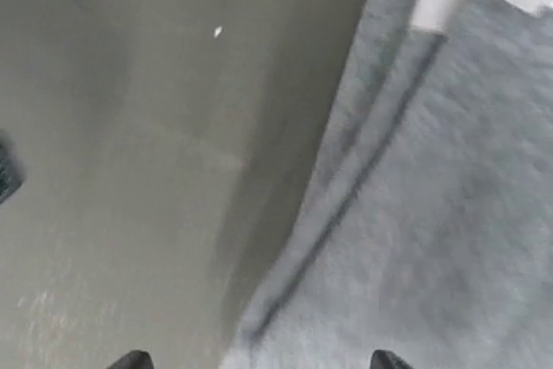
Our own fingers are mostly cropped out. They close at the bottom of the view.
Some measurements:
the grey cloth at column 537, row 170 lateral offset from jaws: right: 6.4 cm
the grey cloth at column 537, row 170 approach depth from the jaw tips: 3.1 cm
